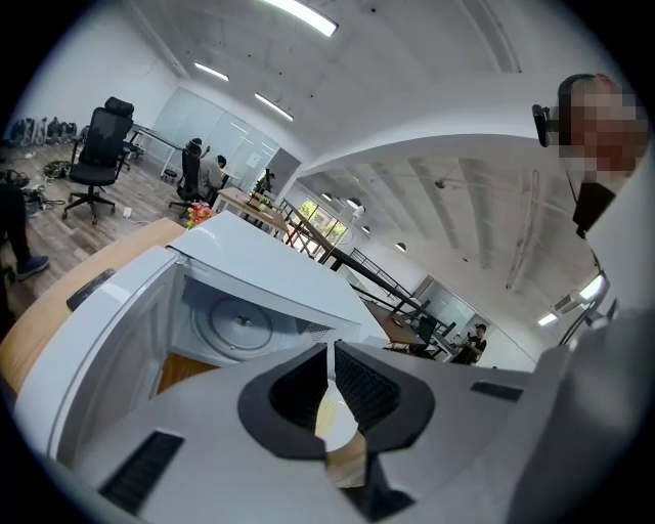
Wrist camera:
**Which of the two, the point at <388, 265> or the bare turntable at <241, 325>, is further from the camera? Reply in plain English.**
It would be the point at <388, 265>.

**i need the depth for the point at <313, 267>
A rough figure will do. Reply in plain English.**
The point at <313, 267> sits about 43 cm away.

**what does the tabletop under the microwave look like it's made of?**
light wood

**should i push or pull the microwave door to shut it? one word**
push

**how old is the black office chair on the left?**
i can't tell the chair's age from this photo.

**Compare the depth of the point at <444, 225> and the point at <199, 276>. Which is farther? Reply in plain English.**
Farther: the point at <444, 225>

